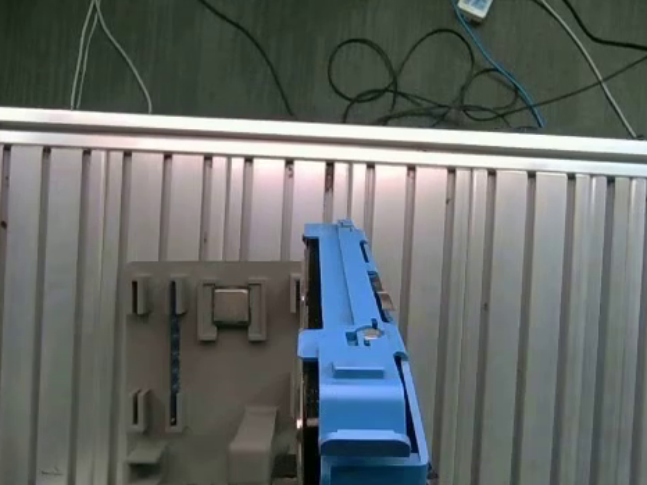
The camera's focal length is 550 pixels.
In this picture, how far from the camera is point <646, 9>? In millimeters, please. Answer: 1444 millimeters or so.
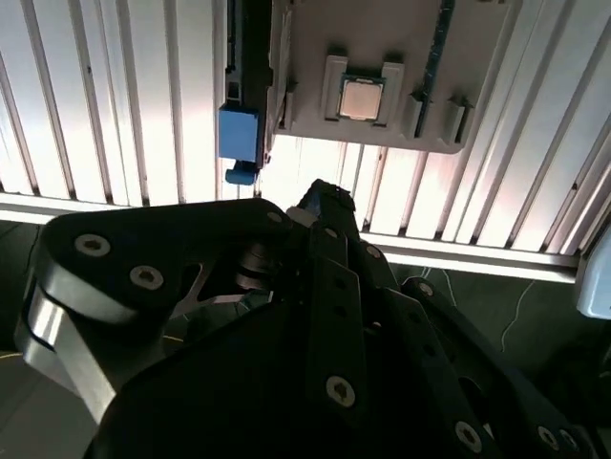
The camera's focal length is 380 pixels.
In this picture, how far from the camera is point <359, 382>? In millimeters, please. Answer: 68 millimeters or so.
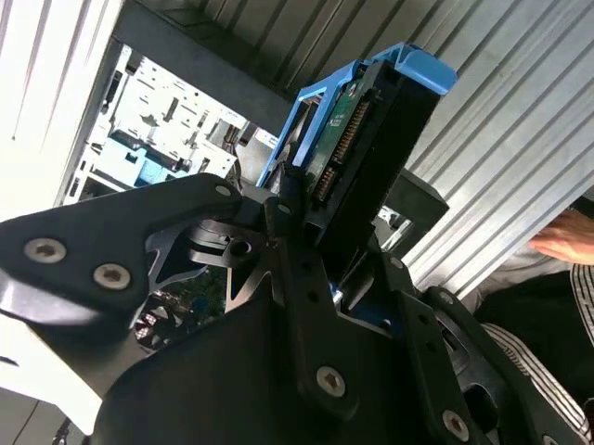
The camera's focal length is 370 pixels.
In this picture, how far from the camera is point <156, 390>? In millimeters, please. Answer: 56 millimeters or so.
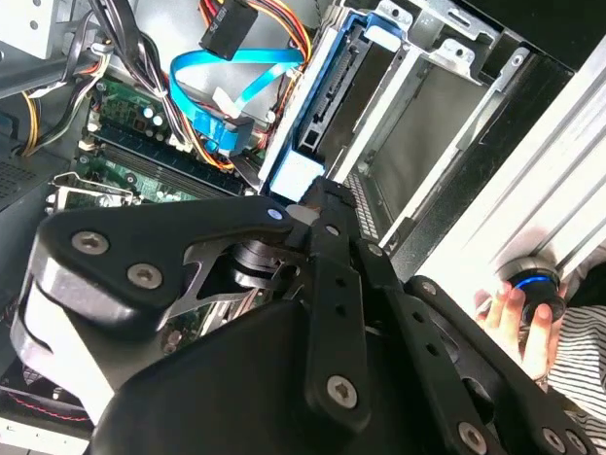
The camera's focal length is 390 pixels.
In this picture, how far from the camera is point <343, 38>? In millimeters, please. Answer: 186 millimeters or so.
